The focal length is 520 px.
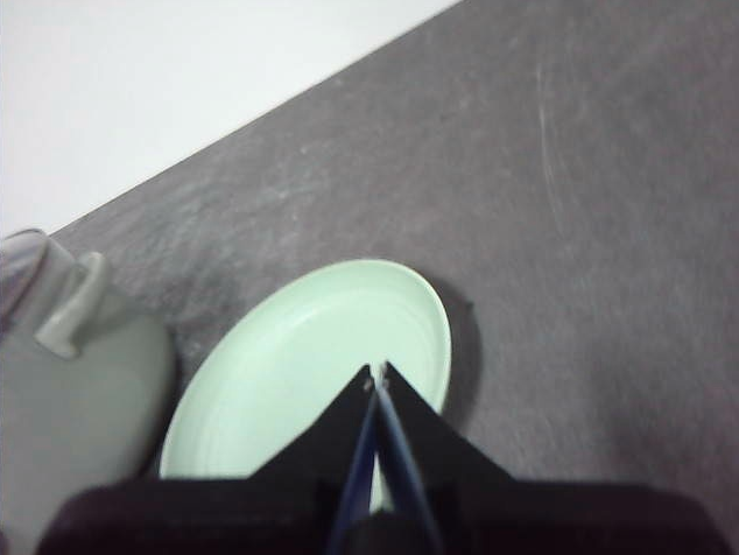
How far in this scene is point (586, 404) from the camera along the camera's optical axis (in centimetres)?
24.2

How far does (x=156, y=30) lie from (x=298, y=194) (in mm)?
376

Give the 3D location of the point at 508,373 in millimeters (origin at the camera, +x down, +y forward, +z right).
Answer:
(50, 274, 73)

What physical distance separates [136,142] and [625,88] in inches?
28.46

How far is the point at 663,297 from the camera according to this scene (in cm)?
25.7

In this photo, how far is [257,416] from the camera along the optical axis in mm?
346

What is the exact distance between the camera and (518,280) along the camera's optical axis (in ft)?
1.027

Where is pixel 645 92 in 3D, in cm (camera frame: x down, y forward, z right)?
(-13.0, 36.9, 19.4)

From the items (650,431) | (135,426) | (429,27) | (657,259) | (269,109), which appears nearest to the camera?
(650,431)

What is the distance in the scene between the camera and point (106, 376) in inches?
13.31

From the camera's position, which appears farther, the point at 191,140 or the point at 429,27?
the point at 191,140

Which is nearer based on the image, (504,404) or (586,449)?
(586,449)

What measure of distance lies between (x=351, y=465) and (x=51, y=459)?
29.4 centimetres

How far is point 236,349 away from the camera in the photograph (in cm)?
38.2

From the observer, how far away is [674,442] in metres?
0.213

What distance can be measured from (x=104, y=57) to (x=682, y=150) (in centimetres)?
75.0

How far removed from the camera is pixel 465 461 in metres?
0.085

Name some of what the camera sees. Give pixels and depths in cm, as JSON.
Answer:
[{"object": "plate", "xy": [300, 360], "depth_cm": 36.1}]
